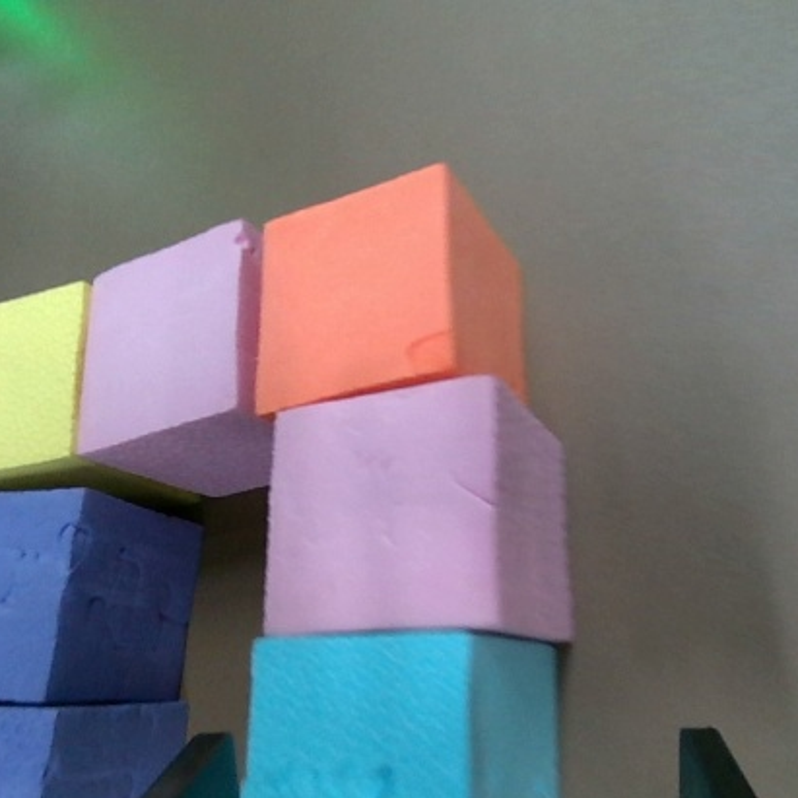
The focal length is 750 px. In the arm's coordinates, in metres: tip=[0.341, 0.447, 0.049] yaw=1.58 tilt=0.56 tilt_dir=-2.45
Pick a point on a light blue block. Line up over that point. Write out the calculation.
Light blue block: at (399, 789)
Going straight down, the gripper lands at: (459, 742)
Gap right in the picture ≈ -0.009 m
Gap up in the picture ≈ -0.009 m
Picture right, in the arm's axes = (cos(yaw), sin(yaw)) = (cos(1.58), sin(1.58)) = (-0.009, 1.000)
Picture up, in the arm's axes = (-sin(yaw), cos(yaw)) = (-1.000, -0.009)
Move = gap right × picture right + gap up × picture up = -0.009 × (-0.009, 1.000) + (-0.009) × (-1.000, -0.009) = (0.009, -0.009) m
Target = tip + move = (0.341, 0.447) + (0.009, -0.009) = (0.350, 0.438) m
Length of the move = √(0.009² + (-0.009)²) = 0.013 m
Lined up before moving (within 0.02 m)? 0.013 < 0.02, so yes
